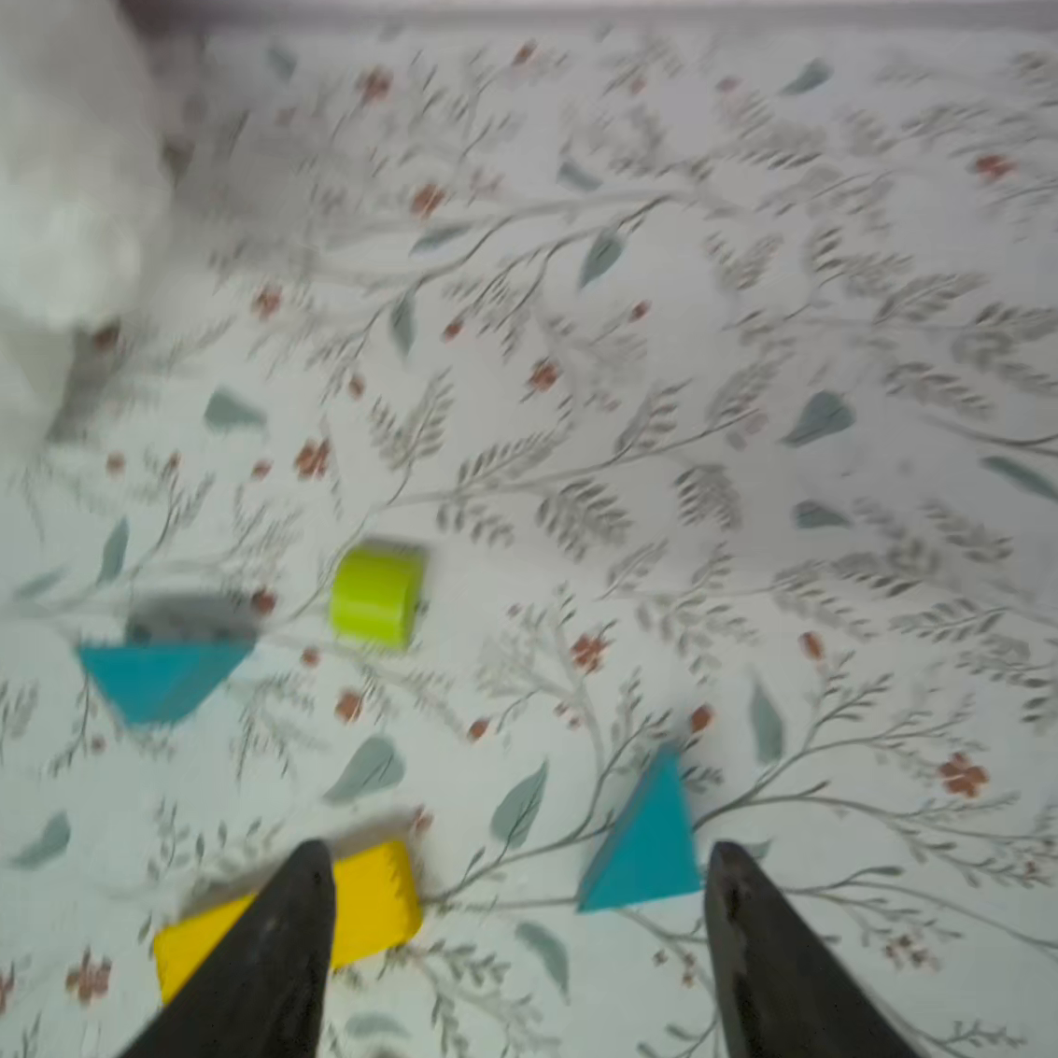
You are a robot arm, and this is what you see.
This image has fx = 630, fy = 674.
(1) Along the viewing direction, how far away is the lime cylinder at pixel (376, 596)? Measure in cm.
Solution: 24.1 cm.
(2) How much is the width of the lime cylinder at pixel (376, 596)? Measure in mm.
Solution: 34 mm.
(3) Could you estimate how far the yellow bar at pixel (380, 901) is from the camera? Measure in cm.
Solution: 21.6 cm.
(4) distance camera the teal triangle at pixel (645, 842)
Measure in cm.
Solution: 20.3 cm.
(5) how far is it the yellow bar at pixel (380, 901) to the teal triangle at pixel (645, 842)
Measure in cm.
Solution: 9.4 cm.
